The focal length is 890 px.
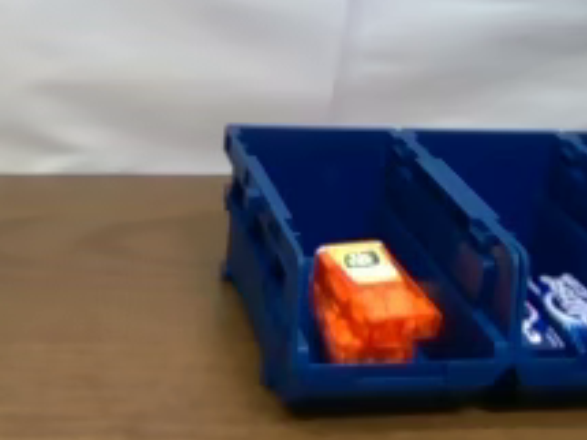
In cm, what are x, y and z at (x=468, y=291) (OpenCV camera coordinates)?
(7.7, 3.3, 41.9)

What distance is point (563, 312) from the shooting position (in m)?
0.438

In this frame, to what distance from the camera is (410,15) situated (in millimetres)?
617

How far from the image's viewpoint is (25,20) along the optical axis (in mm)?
555

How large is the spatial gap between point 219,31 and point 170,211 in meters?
0.121

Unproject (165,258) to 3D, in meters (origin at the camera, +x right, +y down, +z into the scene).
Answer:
(-0.076, 0.023, 0.517)

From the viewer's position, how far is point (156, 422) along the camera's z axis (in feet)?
1.243

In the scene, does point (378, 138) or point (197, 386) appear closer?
point (197, 386)

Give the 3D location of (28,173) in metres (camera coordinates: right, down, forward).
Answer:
(-0.184, -0.033, 0.600)

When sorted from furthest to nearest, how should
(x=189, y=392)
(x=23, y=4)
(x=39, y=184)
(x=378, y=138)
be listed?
(x=39, y=184)
(x=23, y=4)
(x=378, y=138)
(x=189, y=392)

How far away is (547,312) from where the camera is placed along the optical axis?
43.6cm

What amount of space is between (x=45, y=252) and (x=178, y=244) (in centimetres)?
8.1

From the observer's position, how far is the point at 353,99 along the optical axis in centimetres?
63.4

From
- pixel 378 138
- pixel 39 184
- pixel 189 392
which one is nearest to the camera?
pixel 189 392

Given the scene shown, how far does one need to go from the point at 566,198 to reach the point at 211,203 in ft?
0.708

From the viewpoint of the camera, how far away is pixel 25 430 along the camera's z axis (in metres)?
0.362

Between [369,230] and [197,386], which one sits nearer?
[197,386]

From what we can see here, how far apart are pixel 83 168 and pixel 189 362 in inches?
9.10

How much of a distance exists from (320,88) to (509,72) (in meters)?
0.133

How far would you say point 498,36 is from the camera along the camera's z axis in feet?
2.103

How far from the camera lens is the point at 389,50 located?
0.624 metres

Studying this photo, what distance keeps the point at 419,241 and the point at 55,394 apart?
0.657 feet

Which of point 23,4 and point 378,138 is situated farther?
point 23,4
